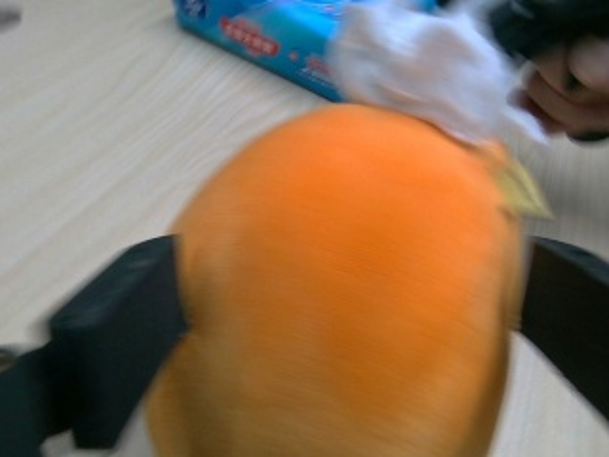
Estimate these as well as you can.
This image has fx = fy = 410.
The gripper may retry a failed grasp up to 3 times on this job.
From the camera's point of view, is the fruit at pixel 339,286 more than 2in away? Yes.
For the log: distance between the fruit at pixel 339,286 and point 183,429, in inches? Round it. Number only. 2
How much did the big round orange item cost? Can't tell from the photo.
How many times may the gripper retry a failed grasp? It may retry a failed grasp up to 3 times.
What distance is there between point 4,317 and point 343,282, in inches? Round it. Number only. 7
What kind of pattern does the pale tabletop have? A streaky wood-grain pattern.
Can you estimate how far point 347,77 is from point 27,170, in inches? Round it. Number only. 8
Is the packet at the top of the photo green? No, it's blue.
